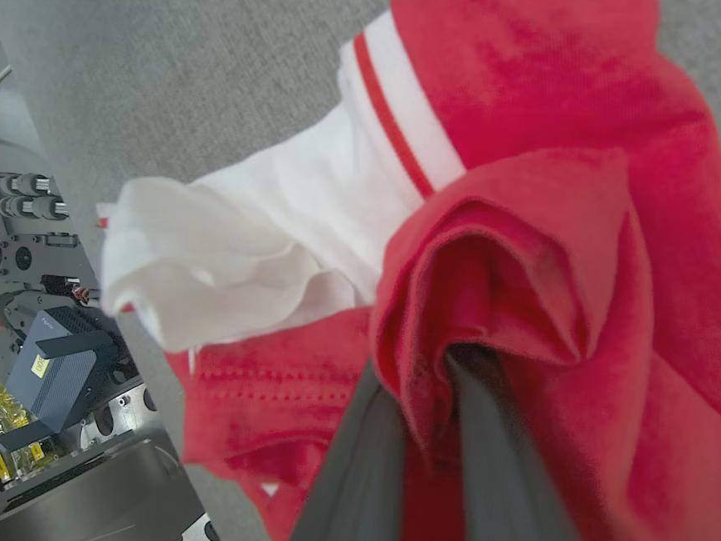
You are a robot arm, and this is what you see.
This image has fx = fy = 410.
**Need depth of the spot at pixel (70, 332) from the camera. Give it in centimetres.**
43.4 cm.

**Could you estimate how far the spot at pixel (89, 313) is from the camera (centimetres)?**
45.7 cm.

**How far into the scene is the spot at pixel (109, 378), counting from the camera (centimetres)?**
44.3 cm.

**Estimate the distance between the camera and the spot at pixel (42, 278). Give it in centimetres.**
45.3 cm.

